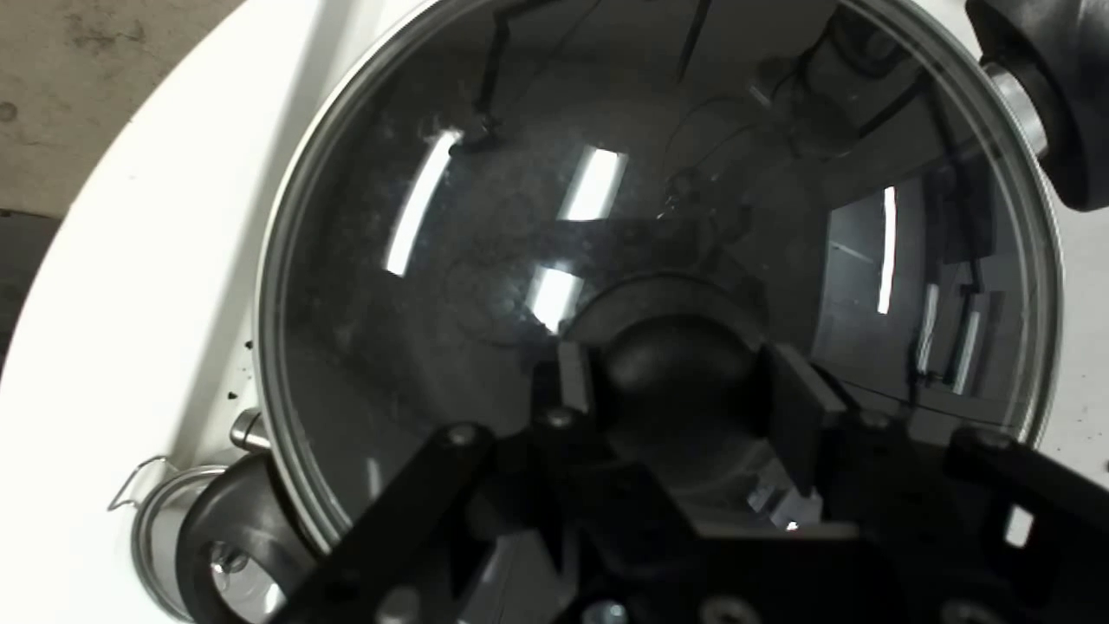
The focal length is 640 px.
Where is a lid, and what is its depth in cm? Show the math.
Location: (591, 165)
Endpoints: (261, 280), (1052, 236)
Apparent span = √((1052 - 261)² + (280 - 236)²) = 792 px
Real span ≈ 25.6 cm
Depth = focal length · real span / apparent span = 640 · 25.6 / 792 = 20.7 cm
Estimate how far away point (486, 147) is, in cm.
20.9
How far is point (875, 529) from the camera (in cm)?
9.1
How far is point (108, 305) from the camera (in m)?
0.331
